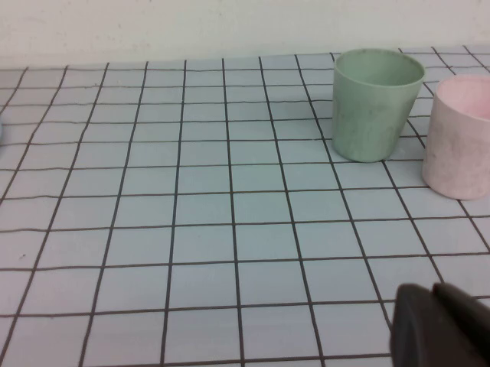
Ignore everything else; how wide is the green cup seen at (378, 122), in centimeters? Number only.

6.1

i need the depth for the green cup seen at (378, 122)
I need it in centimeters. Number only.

37.1

